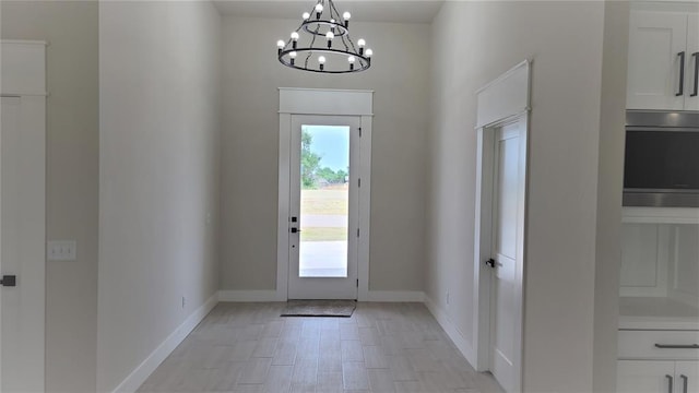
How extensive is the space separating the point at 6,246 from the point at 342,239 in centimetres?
374

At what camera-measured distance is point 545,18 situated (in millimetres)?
2393

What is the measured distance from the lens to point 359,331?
14.8 feet

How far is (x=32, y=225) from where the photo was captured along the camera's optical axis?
2506 millimetres

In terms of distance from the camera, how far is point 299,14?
5.39m

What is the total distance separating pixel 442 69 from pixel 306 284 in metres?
3.24

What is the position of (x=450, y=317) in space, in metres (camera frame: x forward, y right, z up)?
(4.38, 1.05, -1.26)

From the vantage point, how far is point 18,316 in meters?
2.51

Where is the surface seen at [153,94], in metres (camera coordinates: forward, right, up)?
(3.41, -1.60, 0.83)

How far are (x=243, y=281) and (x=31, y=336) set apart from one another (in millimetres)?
3132

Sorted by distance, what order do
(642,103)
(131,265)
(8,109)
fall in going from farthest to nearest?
(131,265) → (8,109) → (642,103)

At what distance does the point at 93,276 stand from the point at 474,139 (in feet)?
10.1

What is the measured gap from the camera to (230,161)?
5555 millimetres

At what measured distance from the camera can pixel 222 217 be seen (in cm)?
556

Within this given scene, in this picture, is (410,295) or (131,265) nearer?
(131,265)

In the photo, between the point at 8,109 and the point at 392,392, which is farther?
the point at 392,392

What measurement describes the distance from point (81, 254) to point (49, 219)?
28 cm

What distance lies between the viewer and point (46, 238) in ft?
8.27

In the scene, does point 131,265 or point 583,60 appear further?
point 131,265

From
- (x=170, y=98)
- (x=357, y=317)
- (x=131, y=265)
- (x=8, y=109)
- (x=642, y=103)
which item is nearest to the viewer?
(x=642, y=103)

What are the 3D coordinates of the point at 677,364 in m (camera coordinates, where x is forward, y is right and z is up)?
(2.00, 1.57, -0.80)

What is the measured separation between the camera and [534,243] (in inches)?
97.6

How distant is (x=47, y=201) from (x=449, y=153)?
356 centimetres
